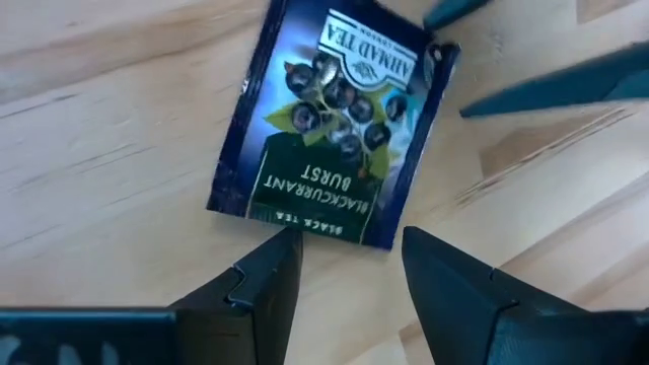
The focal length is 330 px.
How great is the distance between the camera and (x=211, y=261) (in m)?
0.10

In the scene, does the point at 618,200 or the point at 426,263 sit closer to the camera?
the point at 426,263

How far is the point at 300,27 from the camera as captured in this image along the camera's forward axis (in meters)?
0.09

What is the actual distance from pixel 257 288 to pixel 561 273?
0.14 m

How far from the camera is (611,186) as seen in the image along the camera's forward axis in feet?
0.47

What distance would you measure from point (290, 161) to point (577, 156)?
0.12 metres

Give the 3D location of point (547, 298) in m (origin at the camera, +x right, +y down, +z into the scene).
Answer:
(0.043, 0.022, 0.063)

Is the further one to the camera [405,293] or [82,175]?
[405,293]

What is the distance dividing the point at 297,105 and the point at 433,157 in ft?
0.16

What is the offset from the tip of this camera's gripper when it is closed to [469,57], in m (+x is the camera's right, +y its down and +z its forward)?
(0.038, -0.062, 0.000)

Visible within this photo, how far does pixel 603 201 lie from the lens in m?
0.14

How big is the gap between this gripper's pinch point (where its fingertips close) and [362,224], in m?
0.007

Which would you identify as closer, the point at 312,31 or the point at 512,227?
the point at 312,31

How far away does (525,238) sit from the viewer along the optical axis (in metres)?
0.13

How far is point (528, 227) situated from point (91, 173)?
150mm

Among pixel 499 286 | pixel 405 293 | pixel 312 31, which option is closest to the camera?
pixel 499 286

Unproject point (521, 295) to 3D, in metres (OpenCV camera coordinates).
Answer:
(0.038, 0.022, 0.063)

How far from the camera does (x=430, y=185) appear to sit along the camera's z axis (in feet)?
0.37

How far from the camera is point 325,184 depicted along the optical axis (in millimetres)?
100

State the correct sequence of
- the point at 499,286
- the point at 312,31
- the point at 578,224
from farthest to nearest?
the point at 578,224, the point at 312,31, the point at 499,286

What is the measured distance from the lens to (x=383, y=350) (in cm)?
11.9

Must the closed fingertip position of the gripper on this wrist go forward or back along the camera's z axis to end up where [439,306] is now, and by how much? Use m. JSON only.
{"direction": "back", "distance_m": 0.030}

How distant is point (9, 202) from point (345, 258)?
0.09 meters

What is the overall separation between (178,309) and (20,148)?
7.3 centimetres

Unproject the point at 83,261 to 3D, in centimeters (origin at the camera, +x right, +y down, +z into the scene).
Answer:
(-6.3, 2.0, 8.4)

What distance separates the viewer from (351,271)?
0.11 meters

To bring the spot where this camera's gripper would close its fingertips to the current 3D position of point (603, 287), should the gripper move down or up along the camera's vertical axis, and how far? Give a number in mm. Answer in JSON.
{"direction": "down", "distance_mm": 29}
